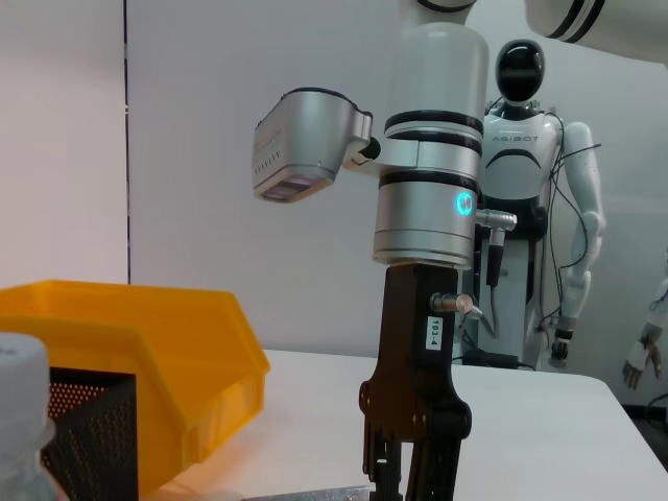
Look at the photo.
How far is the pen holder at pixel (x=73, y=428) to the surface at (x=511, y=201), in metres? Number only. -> 2.136
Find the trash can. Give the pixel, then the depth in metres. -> (x=136, y=344), 0.398 meters
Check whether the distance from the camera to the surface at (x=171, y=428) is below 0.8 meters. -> Yes
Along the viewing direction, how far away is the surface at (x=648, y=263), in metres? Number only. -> 2.565
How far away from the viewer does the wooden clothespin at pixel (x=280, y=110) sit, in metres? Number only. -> No wooden clothespin in this image
